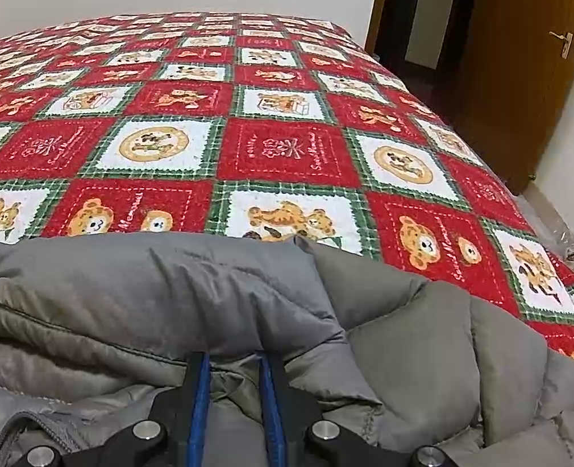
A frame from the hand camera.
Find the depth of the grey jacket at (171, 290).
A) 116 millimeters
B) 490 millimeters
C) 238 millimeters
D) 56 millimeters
A
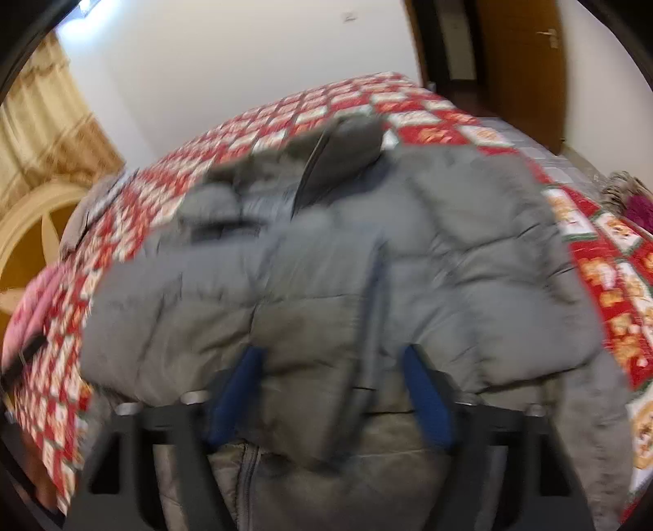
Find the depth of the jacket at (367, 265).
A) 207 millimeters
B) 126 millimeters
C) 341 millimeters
B
